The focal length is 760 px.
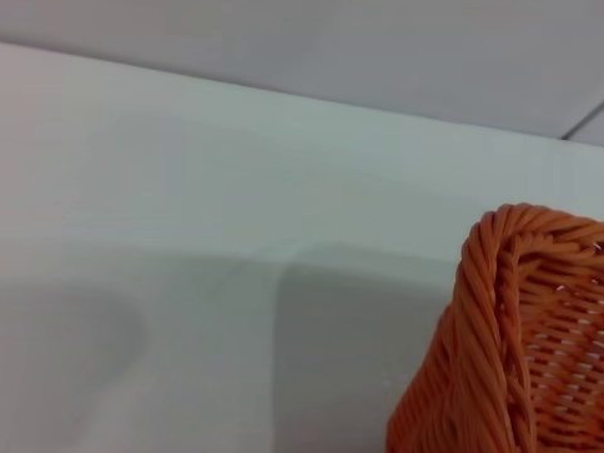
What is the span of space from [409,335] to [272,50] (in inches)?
5.16

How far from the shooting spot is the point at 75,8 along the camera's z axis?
286mm

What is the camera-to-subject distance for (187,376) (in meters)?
0.256

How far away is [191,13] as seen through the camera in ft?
0.975

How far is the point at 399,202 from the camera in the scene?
34.3 centimetres

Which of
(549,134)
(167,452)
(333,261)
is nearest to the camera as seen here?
(167,452)

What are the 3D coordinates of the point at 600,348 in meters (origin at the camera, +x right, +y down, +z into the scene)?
(0.112, 0.046, 0.287)

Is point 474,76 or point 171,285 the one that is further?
point 474,76

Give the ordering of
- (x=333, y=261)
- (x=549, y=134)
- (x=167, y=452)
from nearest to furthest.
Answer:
(x=167, y=452) → (x=333, y=261) → (x=549, y=134)

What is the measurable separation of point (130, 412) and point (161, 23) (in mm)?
150

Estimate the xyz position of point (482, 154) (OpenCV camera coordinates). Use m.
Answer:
(0.090, -0.036, 0.386)

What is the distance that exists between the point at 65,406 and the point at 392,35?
0.198 metres

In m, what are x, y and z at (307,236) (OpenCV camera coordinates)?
(0.002, 0.004, 0.310)

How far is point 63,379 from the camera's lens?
0.778ft

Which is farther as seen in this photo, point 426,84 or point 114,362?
point 426,84

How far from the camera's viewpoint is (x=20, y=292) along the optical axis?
0.246m

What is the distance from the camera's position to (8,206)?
0.260 m

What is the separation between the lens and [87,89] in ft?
0.986

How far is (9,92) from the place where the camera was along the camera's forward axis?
284 millimetres

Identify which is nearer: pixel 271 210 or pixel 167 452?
pixel 167 452

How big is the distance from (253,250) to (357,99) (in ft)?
0.343

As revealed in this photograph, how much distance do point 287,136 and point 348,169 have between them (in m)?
0.031

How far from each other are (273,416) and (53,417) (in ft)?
0.241
